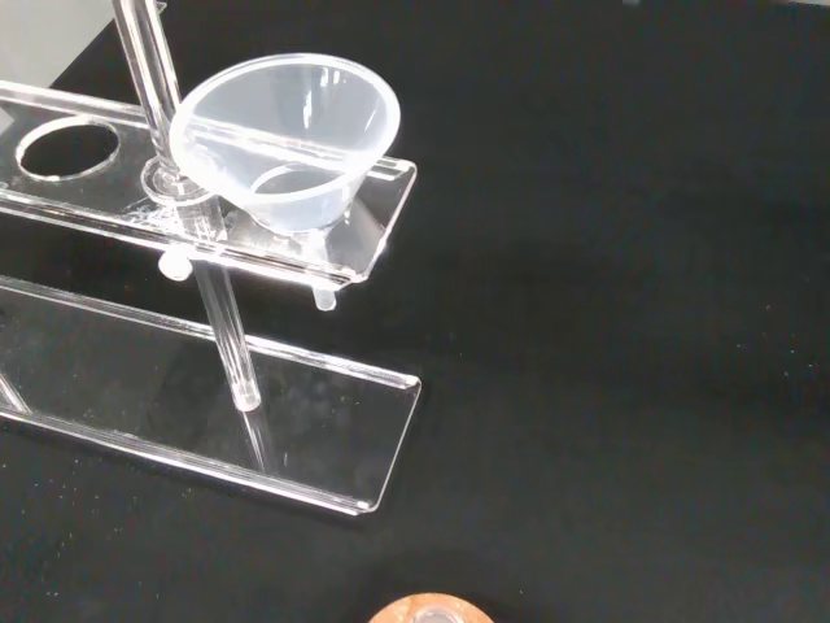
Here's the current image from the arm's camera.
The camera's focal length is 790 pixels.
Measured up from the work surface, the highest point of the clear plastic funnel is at 0.230m.
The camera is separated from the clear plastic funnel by 0.344m.
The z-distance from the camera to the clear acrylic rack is 0.492m.
